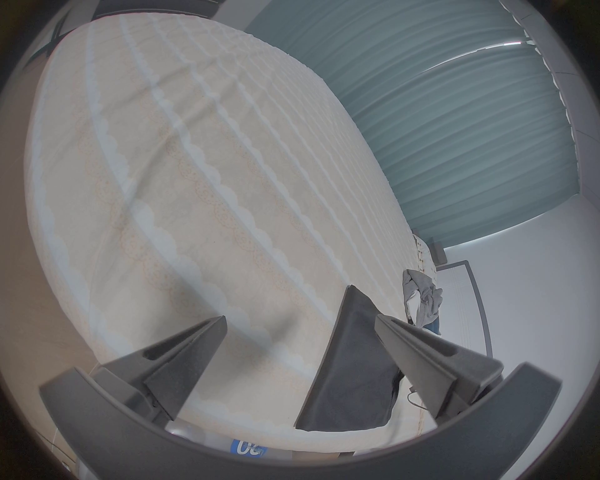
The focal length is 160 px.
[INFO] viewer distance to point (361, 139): 90.2 cm
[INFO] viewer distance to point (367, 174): 61.3 cm
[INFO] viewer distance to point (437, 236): 144.3 cm
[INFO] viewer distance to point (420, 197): 132.4 cm
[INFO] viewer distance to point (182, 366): 4.8 cm
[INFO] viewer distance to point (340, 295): 23.8 cm
